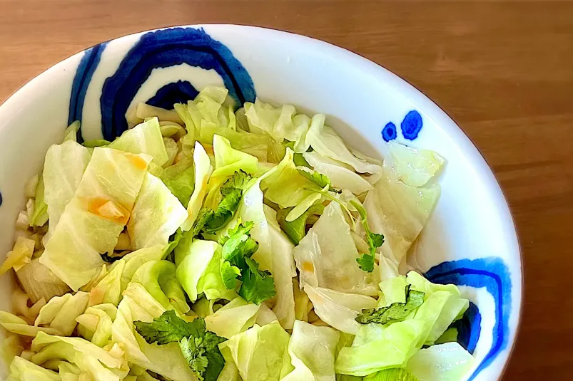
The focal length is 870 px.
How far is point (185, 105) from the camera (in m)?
0.335
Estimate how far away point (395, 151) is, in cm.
32.4
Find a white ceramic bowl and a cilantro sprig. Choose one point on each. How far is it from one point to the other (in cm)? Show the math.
White ceramic bowl: pixel (247, 72), depth: about 32.6 cm
Cilantro sprig: pixel (188, 342), depth: about 28.4 cm
Difference across the image: about 10.1 cm
Depth difference = 32.6 - 28.4 = 4.2 cm
Distance = sqrt(difference across the image^2 + depth difference^2) = sqrt(10.1^2 + 4.2^2) = 10.9 cm
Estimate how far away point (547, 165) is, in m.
0.372
